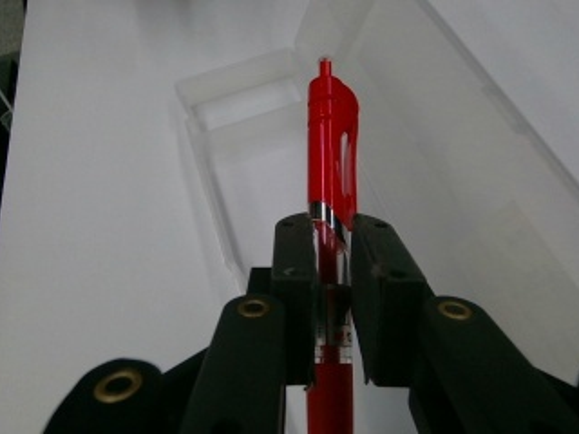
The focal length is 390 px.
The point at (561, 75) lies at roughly 0.227 metres from the camera.
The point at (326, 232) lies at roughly 0.092 metres from the camera.
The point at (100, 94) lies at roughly 0.250 metres from the camera.
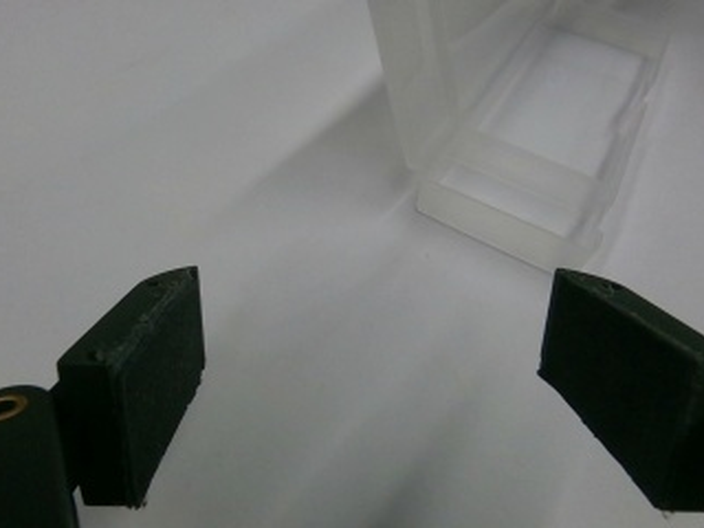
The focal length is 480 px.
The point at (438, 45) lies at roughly 0.205 metres from the camera.
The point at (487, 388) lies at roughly 0.165 metres from the camera.
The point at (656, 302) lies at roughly 0.194 metres from the camera.
